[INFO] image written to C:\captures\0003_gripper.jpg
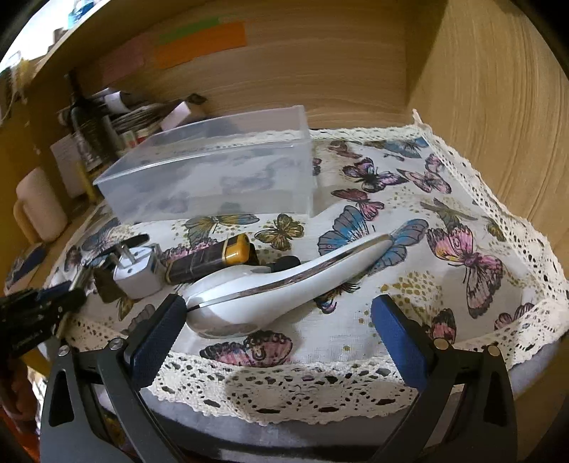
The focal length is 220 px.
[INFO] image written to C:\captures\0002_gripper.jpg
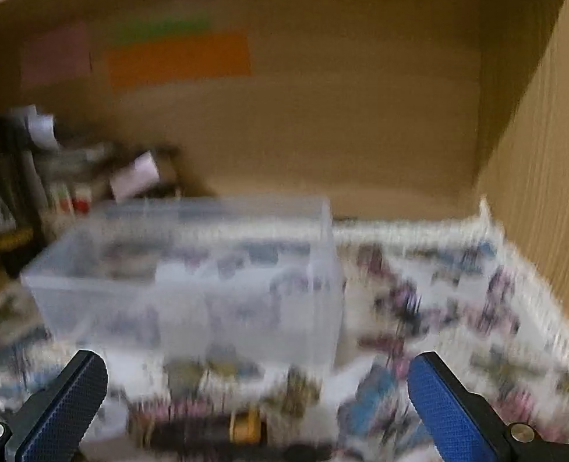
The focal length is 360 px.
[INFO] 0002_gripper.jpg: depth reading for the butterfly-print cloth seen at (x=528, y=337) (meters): 0.271
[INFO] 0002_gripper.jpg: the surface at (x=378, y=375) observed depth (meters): 0.248
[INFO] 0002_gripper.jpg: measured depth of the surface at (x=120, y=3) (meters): 0.389
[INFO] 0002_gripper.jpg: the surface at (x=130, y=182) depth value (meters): 0.433
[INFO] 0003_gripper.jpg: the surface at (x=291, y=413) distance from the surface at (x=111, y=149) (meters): 0.483
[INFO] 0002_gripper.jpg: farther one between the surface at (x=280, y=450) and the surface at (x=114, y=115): surface at (x=114, y=115)
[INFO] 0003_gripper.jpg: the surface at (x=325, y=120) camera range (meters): 0.401
